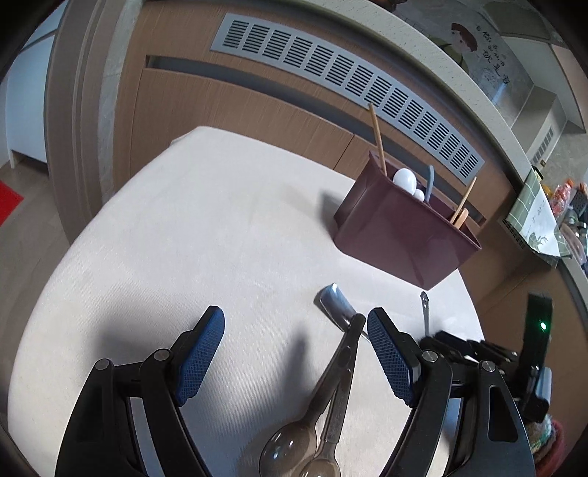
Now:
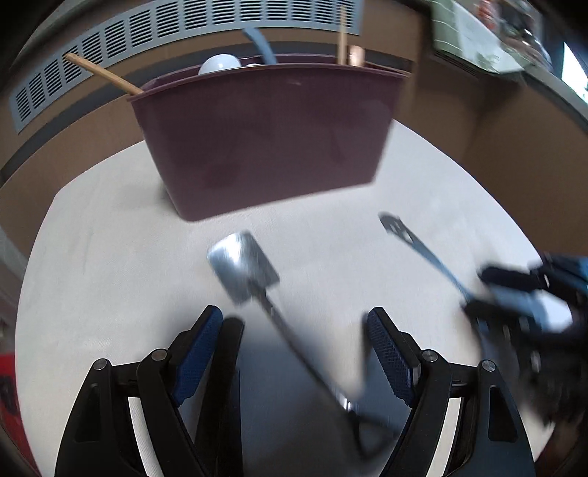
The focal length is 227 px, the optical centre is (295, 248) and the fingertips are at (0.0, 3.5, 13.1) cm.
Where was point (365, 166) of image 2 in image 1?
[428, 285]
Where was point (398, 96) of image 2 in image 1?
[468, 257]
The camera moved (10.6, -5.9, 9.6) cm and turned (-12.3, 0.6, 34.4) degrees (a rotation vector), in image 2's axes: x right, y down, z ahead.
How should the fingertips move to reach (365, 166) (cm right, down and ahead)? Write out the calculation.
In image 1: (428, 285)
Lens distortion: too large to triangulate
Depth ~ 17.1 cm
Right of the camera ~ 5.8 cm
Down from the camera ~ -6.7 cm
Offset = (right, down, depth) - fingertips = (5.8, -6.7, 17.1) - (0.0, 3.5, 13.1) = (5.8, -10.2, 4.0) cm
Between the fingers? no
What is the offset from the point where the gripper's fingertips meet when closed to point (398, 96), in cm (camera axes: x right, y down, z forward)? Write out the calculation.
In image 1: (468, 257)
Lens distortion: too large to triangulate
Depth ~ 12.3 cm
Right of the camera ~ 7.4 cm
Down from the camera ~ -10.9 cm
Offset = (right, down, depth) - fingertips = (7.4, -10.9, 12.3) - (0.0, 3.5, 13.1) = (7.4, -14.4, -0.8) cm
Between the fingers? no
